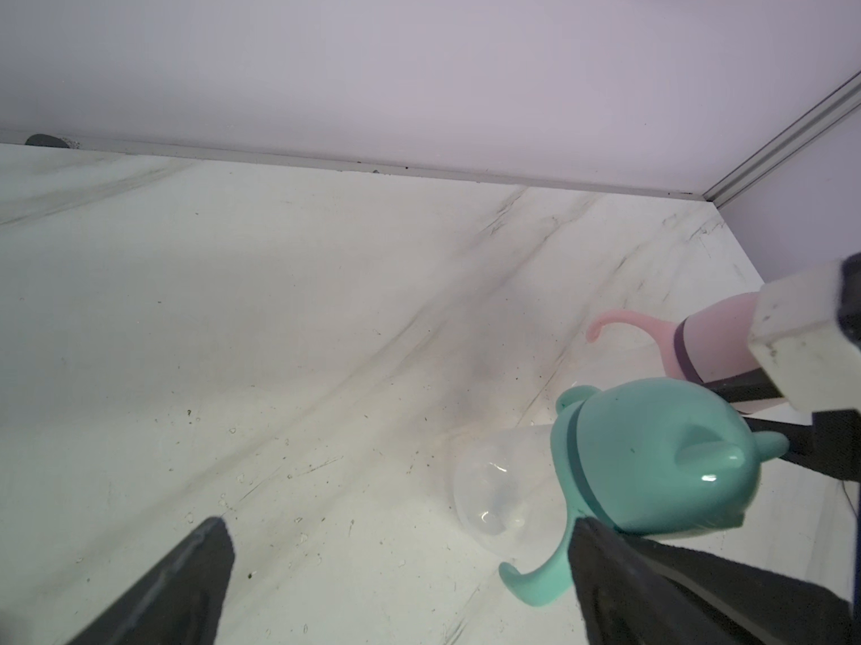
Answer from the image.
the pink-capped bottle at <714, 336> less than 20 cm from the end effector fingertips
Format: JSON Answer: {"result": false}
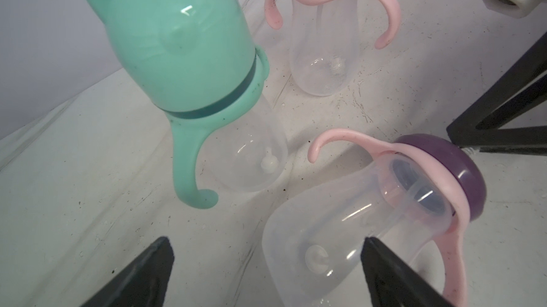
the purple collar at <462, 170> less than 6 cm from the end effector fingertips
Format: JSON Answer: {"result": false}
